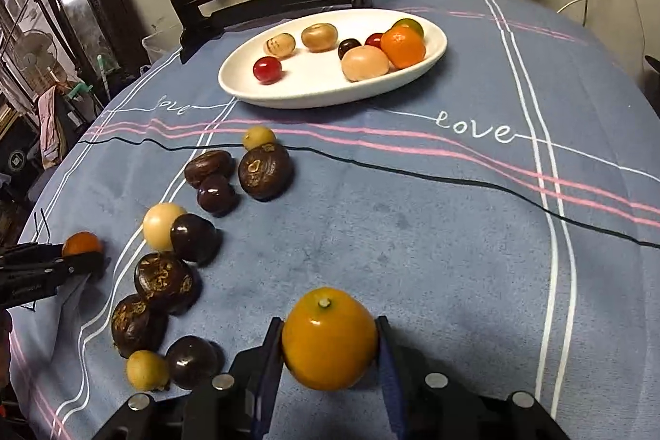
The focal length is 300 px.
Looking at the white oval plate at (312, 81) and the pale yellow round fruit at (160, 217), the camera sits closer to the pale yellow round fruit.
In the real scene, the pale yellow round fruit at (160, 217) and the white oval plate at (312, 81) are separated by 203 millimetres, point to point.
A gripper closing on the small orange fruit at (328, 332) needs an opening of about 37 millimetres.
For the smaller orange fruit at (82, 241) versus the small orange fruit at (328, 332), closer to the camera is the small orange fruit.
